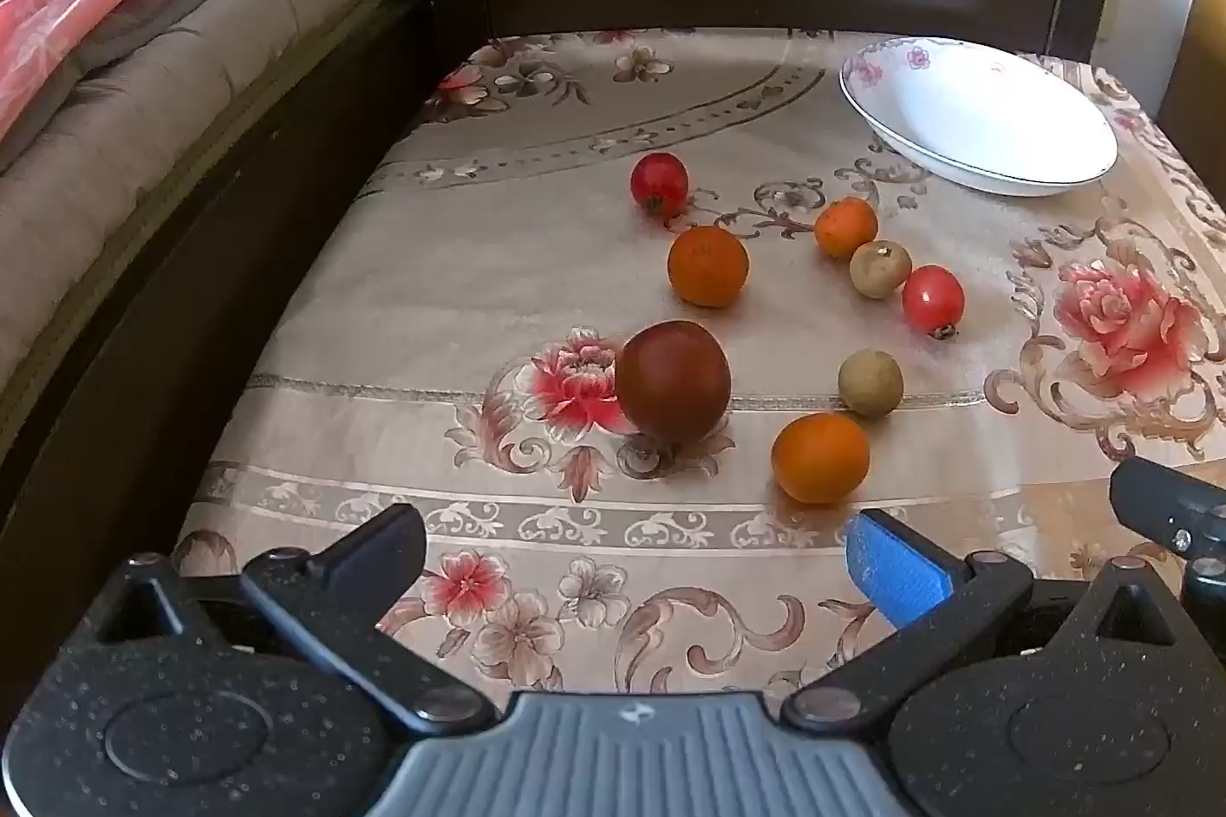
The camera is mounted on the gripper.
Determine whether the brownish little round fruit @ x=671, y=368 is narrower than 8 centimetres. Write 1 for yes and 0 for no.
1
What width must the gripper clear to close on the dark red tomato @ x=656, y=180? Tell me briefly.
Somewhere near 2.9 centimetres.
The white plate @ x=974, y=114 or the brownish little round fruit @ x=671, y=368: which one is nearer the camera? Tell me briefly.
The brownish little round fruit.
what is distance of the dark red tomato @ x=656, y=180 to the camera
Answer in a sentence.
That's 31.3 centimetres.
